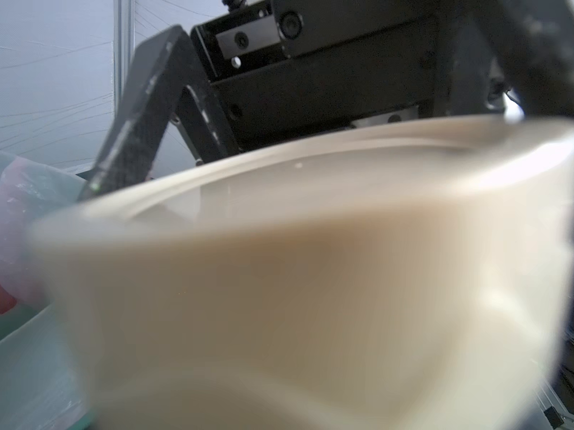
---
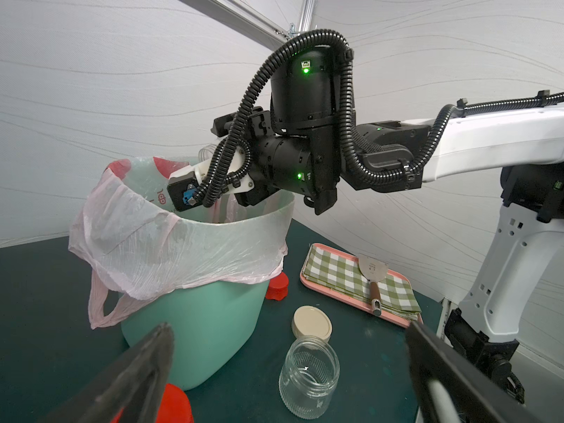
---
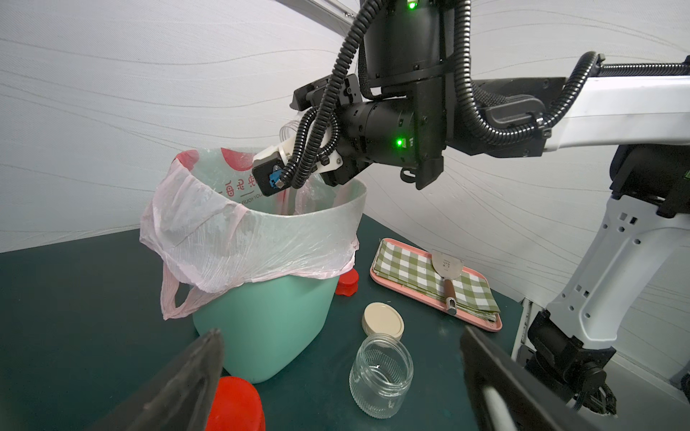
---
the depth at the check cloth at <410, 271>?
64.0 cm

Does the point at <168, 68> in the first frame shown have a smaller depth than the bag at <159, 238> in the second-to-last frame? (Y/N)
Y

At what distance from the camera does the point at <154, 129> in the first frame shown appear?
7.3 cm

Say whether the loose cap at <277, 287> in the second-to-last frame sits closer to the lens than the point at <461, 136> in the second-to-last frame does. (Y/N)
N

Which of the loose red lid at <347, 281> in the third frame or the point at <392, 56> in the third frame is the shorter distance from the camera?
the point at <392, 56> in the third frame

